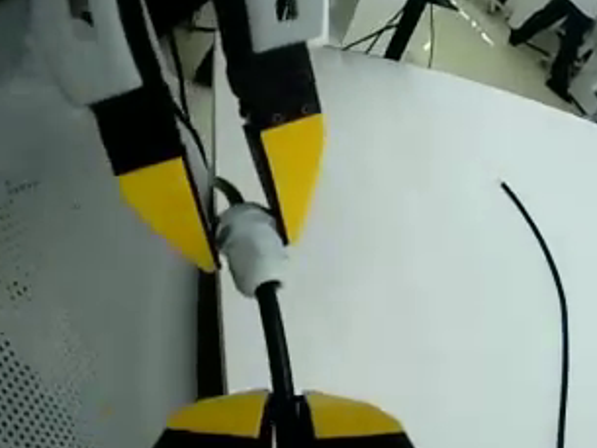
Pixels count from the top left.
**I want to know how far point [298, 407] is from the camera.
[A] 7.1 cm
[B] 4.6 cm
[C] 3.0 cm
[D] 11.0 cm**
[D] 11.0 cm

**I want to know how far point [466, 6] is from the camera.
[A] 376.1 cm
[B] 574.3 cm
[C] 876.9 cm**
[A] 376.1 cm

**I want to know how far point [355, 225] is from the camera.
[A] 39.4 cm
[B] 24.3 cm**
[A] 39.4 cm

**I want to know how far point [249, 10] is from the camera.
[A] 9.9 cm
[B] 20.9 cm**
[A] 9.9 cm

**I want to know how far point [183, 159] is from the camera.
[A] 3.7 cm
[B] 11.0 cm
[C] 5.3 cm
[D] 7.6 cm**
[B] 11.0 cm

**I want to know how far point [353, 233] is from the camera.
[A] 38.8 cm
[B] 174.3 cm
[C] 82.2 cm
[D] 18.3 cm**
[A] 38.8 cm

